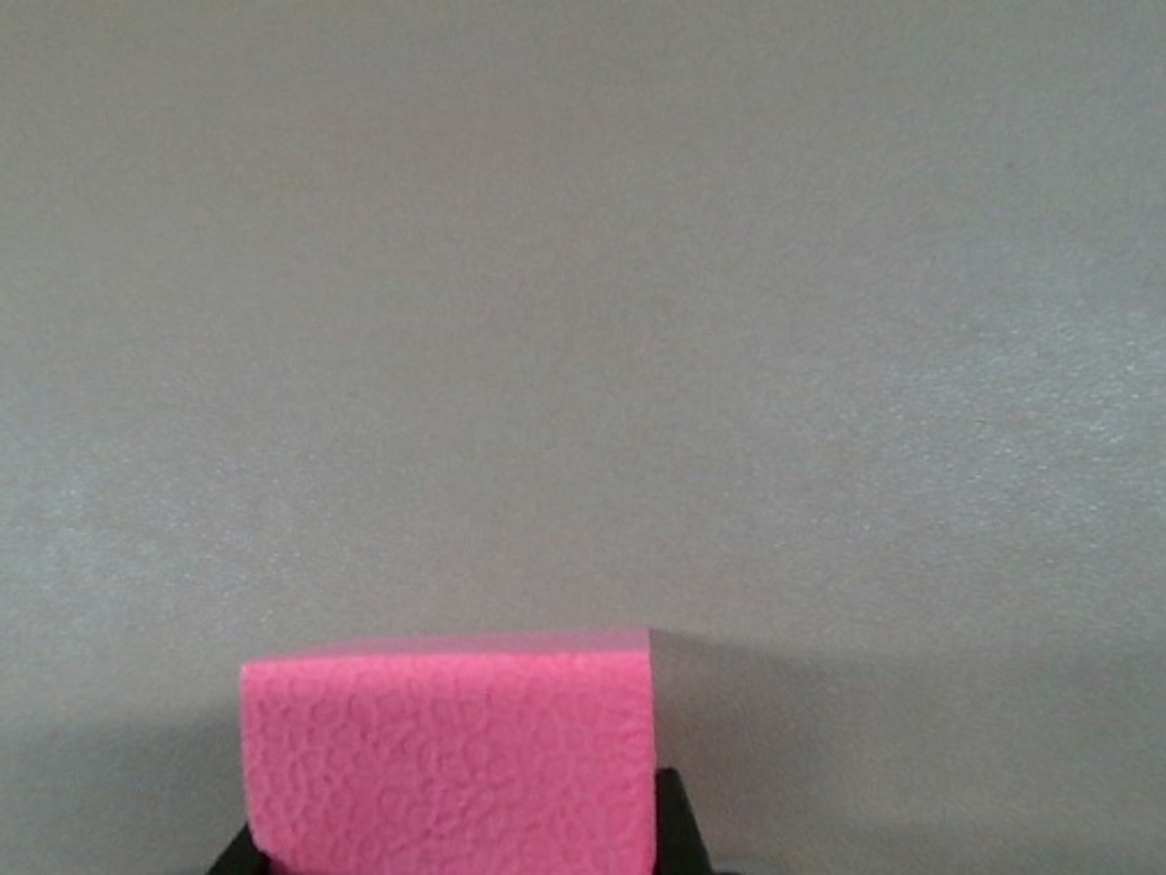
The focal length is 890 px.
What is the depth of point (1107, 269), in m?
0.173
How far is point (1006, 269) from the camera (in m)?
0.177
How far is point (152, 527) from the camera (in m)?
0.201
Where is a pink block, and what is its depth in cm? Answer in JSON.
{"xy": [453, 791], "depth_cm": 12.1}
